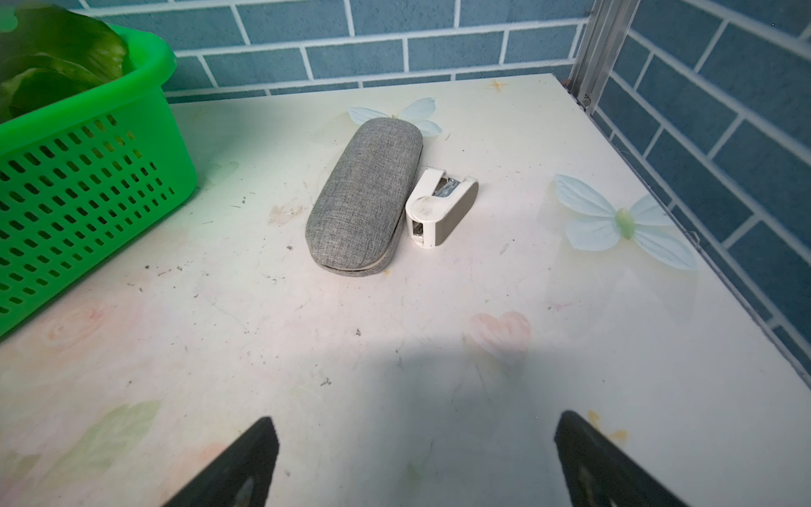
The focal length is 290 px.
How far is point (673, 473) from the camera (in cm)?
13.3
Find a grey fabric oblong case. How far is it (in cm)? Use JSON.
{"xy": [363, 197], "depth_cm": 19.9}
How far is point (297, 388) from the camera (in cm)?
16.1
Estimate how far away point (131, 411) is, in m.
0.159
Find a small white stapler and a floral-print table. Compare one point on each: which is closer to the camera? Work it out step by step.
Small white stapler: pixel (440, 205), depth ≈ 20.2 cm
Floral-print table: pixel (570, 328), depth ≈ 17.6 cm
Compare the depths: 17.6 < 20.2
Closer to the camera: floral-print table
